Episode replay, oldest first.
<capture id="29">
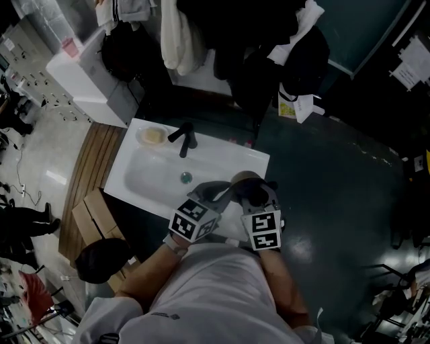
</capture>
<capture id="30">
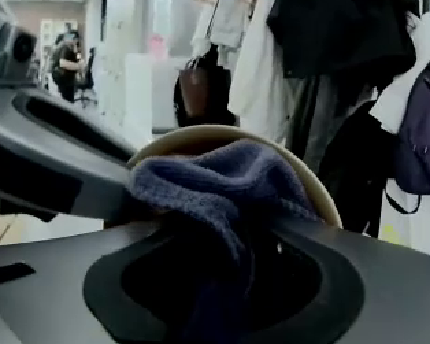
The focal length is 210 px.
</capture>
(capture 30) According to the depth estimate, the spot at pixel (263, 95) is 73.6 cm from the camera.
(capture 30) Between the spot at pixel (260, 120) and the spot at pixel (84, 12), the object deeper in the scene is the spot at pixel (84, 12).
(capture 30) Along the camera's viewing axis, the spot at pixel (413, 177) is 43.3 cm out.
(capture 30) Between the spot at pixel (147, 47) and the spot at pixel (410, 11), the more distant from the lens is the spot at pixel (147, 47).
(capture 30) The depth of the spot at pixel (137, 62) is 120.6 cm.
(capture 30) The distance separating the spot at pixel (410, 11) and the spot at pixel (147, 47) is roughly 162.2 cm.
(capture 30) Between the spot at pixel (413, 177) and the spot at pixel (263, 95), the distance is 56.7 cm.
